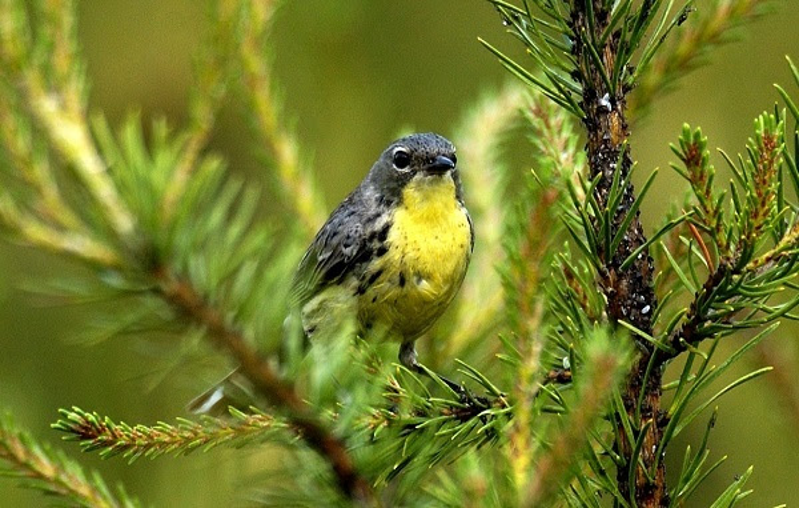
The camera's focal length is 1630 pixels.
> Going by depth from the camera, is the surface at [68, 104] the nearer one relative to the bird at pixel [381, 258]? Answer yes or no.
Yes
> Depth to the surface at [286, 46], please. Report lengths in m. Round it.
~0.70 meters
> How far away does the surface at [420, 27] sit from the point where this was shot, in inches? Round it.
~28 inches
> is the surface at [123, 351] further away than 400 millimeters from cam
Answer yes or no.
Yes
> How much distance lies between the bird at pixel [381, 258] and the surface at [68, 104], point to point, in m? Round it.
~0.17 meters
